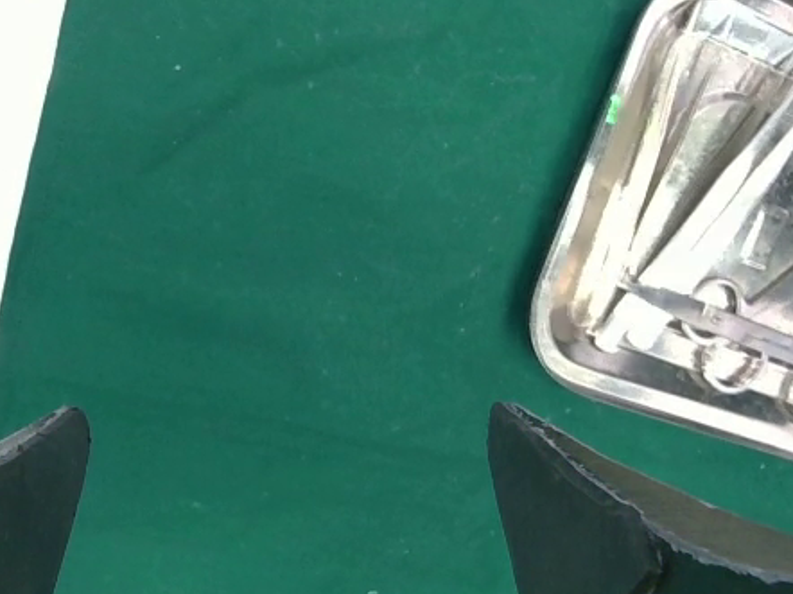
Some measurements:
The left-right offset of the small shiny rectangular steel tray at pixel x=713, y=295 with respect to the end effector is 6.4 in to the right.
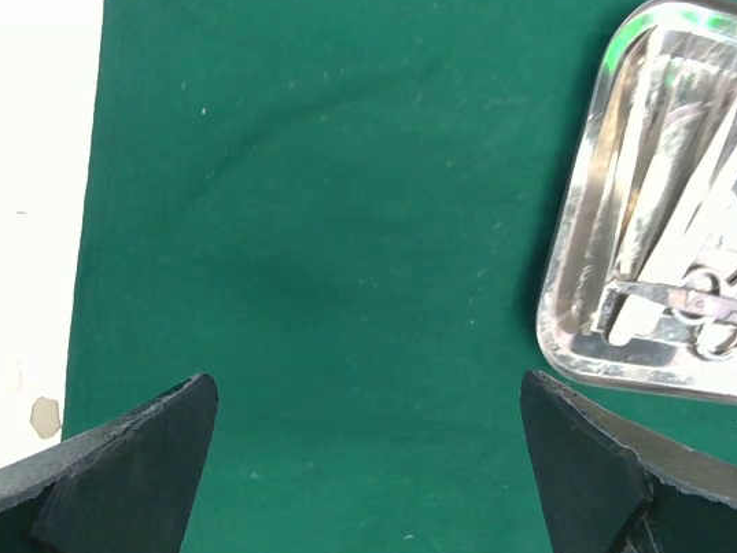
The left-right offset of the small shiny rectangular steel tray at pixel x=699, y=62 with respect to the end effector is 5.3 in to the right.
